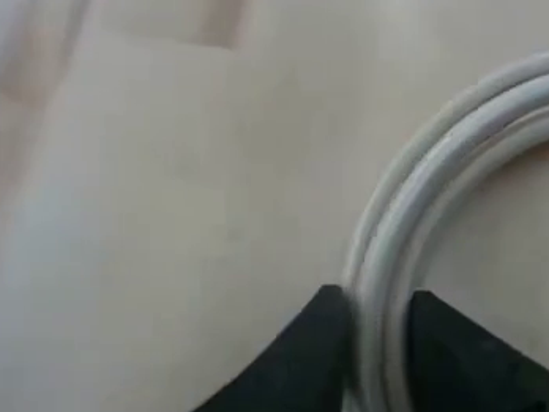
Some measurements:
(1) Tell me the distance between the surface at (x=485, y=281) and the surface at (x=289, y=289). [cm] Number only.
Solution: 4.6
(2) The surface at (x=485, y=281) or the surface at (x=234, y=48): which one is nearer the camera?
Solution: surface at (x=485, y=281)
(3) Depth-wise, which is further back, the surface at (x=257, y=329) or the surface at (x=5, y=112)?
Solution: surface at (x=5, y=112)
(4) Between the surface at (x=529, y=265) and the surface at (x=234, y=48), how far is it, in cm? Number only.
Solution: 9.6
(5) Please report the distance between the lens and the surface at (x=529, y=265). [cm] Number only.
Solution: 11.4
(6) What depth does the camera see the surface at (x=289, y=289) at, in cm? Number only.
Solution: 12.3
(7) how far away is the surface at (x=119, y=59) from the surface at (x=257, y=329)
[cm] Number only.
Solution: 8.3
